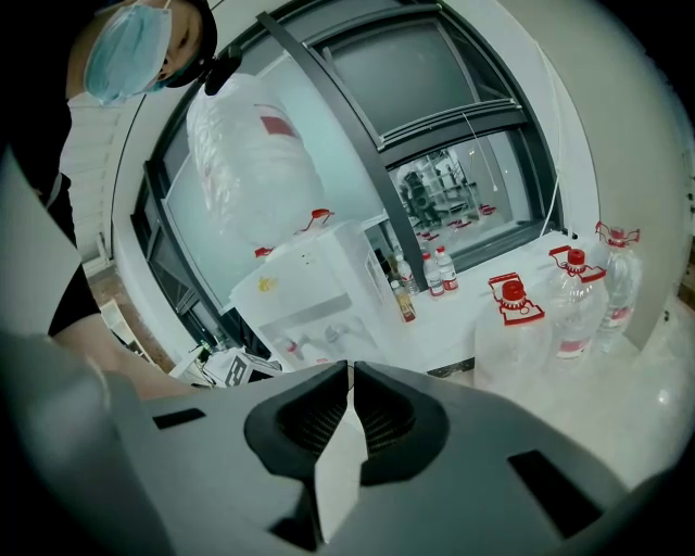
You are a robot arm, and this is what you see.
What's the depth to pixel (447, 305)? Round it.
66 cm
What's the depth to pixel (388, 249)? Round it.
105 cm
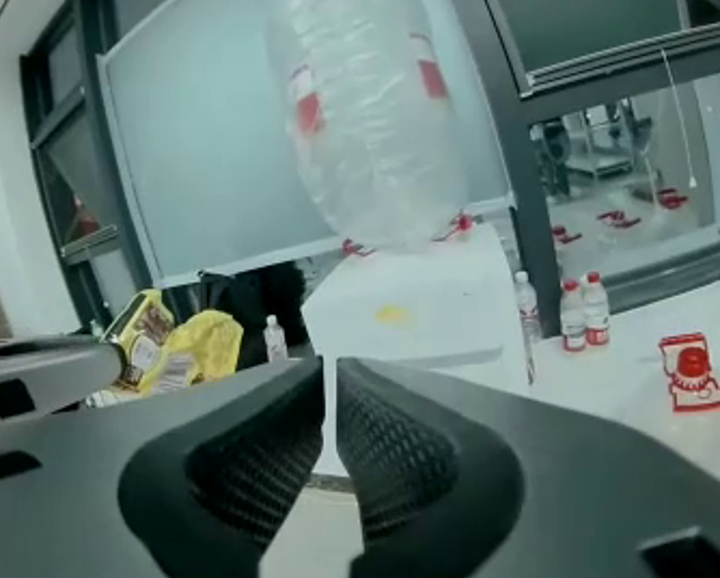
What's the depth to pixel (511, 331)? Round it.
44 cm
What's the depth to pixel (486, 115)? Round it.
87 cm
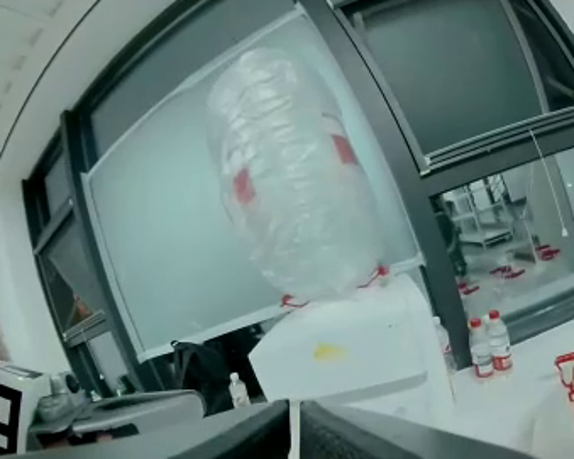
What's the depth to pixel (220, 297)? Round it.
119 cm
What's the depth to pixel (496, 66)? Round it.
84 cm
